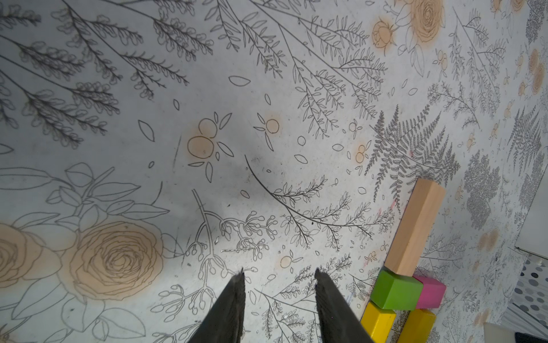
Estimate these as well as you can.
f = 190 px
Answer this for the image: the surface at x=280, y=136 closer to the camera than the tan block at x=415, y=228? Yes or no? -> yes
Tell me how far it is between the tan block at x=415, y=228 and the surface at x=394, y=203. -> approximately 2.8 cm
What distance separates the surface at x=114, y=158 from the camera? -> approximately 8.5 cm
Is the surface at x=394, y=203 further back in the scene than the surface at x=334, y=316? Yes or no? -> yes
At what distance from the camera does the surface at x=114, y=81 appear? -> approximately 8.1 cm
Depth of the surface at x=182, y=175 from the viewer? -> approximately 9.8 cm
